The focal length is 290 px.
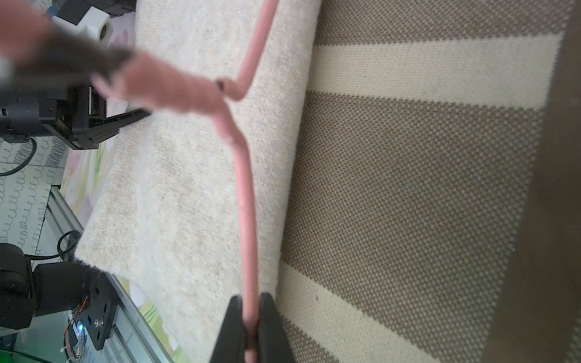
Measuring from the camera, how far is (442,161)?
162 mm

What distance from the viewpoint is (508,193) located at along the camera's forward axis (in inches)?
5.74

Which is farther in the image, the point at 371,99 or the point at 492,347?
the point at 371,99

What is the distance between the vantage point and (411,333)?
0.168 metres

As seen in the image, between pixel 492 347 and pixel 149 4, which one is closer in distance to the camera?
pixel 492 347

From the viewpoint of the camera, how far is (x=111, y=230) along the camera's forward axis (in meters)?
0.265

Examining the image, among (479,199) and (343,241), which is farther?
(343,241)

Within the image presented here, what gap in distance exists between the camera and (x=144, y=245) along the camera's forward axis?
22.7cm

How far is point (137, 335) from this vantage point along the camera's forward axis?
0.329 metres

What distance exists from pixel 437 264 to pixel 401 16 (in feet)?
0.435

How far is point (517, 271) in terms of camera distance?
14.4 cm

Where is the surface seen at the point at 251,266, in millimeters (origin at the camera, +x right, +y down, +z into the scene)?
(-12, 23, 87)

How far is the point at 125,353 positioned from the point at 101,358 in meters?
0.066

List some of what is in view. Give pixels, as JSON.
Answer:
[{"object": "thin hanger", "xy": [247, 185]}]

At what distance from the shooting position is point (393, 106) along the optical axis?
17.7cm

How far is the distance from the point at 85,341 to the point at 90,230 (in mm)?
222

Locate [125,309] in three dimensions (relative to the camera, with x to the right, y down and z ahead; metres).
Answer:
(-0.208, 0.148, 0.350)

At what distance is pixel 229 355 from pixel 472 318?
0.128 meters
